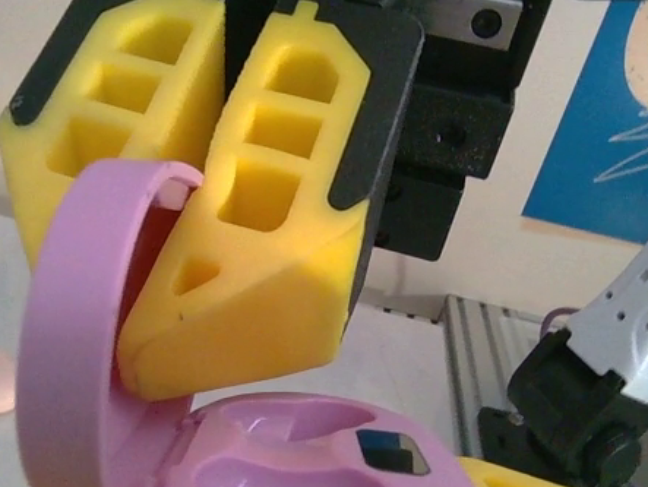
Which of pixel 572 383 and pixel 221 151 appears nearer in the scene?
pixel 221 151

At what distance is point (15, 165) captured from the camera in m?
0.081

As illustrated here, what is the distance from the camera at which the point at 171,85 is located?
0.295 ft

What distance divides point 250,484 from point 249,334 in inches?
0.81

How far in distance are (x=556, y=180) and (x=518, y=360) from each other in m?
0.209

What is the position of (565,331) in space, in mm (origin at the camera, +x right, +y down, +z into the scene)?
(165, 61, 399)

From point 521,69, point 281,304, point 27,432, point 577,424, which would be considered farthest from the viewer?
point 577,424

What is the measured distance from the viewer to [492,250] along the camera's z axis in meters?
0.716

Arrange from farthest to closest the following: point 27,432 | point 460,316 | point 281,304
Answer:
point 460,316
point 281,304
point 27,432

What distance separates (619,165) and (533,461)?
0.373 meters

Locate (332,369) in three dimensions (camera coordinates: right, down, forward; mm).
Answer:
(8, 124, 560)

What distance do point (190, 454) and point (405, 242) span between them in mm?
94

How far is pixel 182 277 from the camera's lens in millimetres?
74

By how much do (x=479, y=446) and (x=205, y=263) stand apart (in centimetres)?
48.4

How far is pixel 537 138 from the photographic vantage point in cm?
65.2

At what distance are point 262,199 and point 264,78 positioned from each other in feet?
0.063

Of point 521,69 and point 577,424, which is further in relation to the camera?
point 577,424

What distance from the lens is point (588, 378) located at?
37.7cm

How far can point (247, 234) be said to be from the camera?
75 millimetres

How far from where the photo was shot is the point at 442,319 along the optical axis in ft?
2.365

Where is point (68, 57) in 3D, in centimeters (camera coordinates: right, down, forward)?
(-4.1, -3.0, 9.2)

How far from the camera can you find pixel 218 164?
80 mm

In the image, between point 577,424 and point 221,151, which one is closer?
point 221,151
